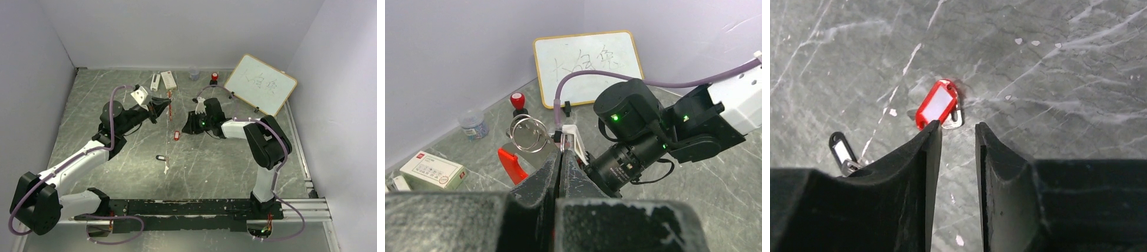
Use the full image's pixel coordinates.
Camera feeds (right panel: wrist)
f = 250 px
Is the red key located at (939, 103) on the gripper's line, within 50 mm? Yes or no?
Yes
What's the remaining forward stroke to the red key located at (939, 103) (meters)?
0.029 m.
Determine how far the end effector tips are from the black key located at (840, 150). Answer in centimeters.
I estimate 16.4 cm.
